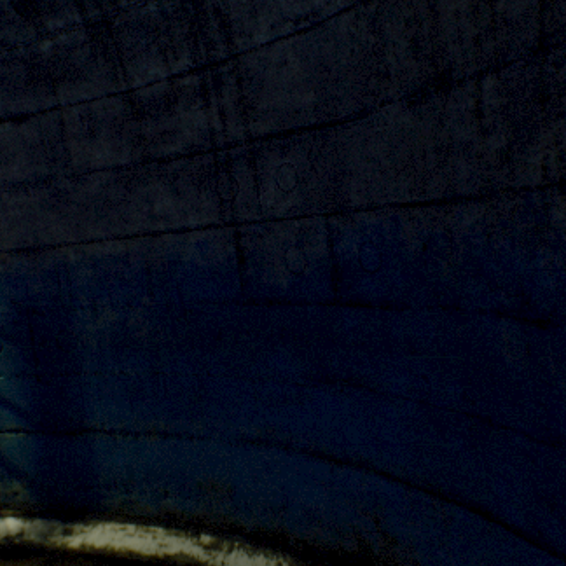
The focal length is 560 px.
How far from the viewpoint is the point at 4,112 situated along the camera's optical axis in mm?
2808

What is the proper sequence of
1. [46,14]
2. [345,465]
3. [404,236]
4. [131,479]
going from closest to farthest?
1. [404,236]
2. [345,465]
3. [46,14]
4. [131,479]

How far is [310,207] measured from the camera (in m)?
2.13

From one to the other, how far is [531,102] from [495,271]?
47cm

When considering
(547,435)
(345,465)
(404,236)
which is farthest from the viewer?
(345,465)

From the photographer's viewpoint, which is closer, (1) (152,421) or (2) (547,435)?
(2) (547,435)

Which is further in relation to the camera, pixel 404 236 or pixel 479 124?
pixel 404 236

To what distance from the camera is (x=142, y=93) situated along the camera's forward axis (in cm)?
251

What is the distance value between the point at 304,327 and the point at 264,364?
303mm

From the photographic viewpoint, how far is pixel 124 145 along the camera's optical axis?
262 centimetres

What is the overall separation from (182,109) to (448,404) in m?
1.62

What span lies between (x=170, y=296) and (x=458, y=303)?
1422 mm

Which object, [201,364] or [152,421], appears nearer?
[201,364]

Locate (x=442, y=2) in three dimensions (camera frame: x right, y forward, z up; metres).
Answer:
(0.45, 1.54, 0.80)

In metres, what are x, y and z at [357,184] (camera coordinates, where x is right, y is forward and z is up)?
(0.26, 1.95, 0.35)

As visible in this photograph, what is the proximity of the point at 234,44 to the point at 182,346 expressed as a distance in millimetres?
1370

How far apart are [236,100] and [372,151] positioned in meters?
0.71

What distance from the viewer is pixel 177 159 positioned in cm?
249

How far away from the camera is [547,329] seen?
1.45 meters

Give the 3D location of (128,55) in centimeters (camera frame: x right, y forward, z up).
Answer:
(-70, 247, 103)

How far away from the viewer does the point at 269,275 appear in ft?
7.63

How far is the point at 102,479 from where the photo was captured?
301 cm

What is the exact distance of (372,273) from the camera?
197cm
